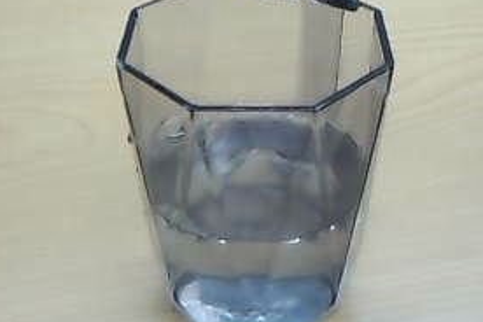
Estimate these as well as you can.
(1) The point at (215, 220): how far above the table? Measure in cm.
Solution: 6.0
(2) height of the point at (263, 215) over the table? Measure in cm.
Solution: 6.3
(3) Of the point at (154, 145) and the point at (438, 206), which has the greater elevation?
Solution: point at (154, 145)
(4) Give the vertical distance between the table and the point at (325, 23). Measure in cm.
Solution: 8.9
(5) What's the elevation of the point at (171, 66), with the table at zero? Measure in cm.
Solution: 8.1
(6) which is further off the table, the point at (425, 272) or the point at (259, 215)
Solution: point at (259, 215)
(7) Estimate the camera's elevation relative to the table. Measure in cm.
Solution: 21.6
